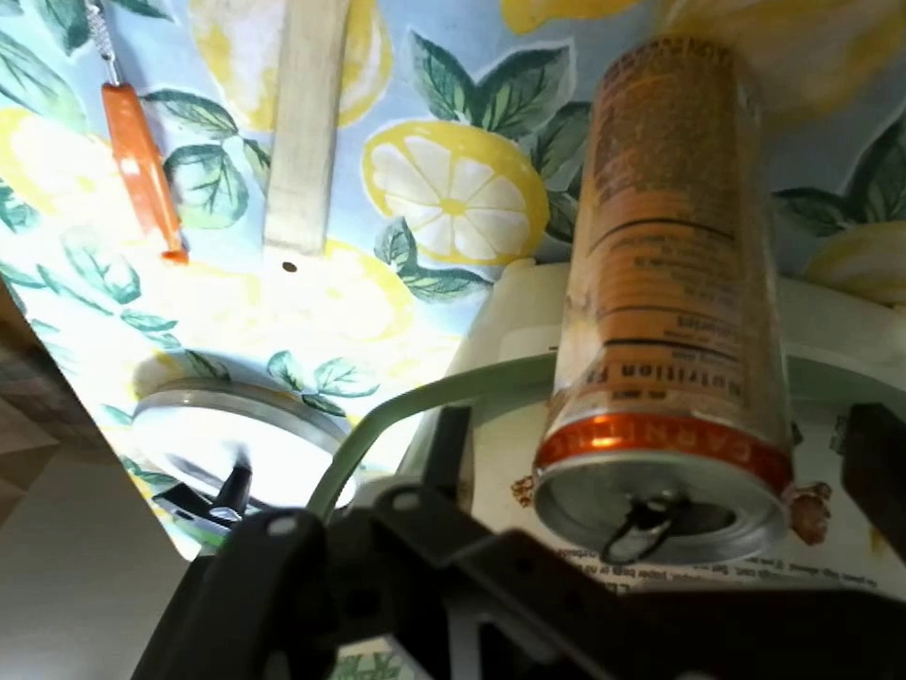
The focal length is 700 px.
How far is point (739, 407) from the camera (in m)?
0.140
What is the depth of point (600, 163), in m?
0.199
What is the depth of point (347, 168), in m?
0.277
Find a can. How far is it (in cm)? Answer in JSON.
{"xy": [665, 468], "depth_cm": 13.5}
